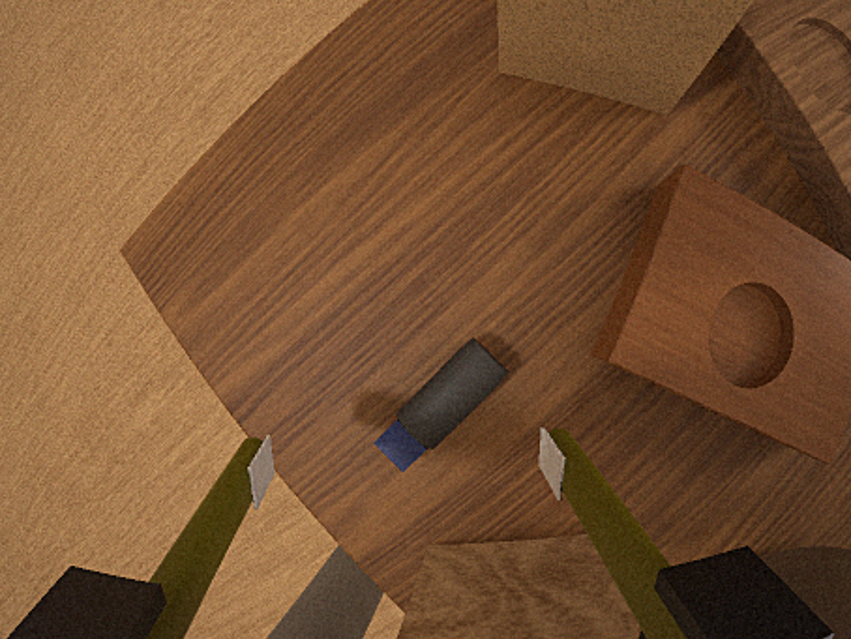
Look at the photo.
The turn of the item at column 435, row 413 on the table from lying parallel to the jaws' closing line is 44°.
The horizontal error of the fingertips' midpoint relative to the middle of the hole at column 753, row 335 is 104 mm.
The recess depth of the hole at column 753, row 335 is 8 mm.
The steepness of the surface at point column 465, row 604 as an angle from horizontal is 90°.
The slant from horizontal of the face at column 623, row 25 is 90°.
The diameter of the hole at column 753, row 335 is 31 mm.
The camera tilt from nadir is 8°.
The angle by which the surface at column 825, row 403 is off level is 0°.
